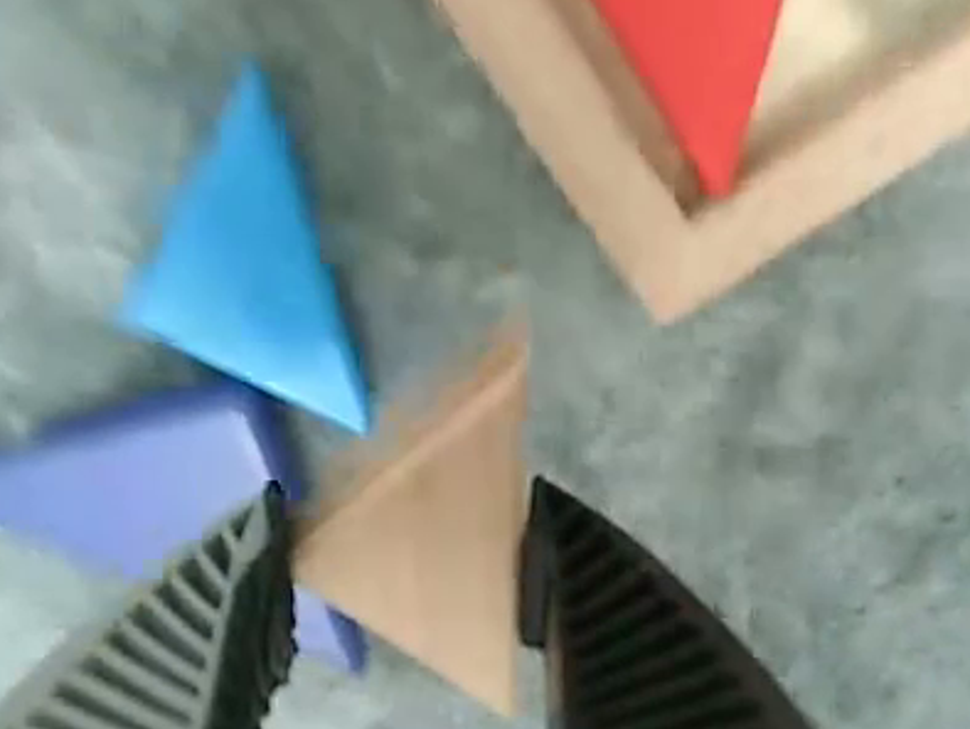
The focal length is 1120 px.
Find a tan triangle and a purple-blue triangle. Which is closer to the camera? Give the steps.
Tan triangle: at (407, 547), depth ≈ 12.0 cm
Purple-blue triangle: at (119, 486), depth ≈ 14.4 cm
Compare the depths: 12.0 < 14.4
Closer: tan triangle
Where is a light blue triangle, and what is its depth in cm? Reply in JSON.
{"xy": [232, 289], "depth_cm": 13.1}
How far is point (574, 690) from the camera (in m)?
0.096
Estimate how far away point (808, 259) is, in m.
0.138
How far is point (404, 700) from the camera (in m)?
0.172
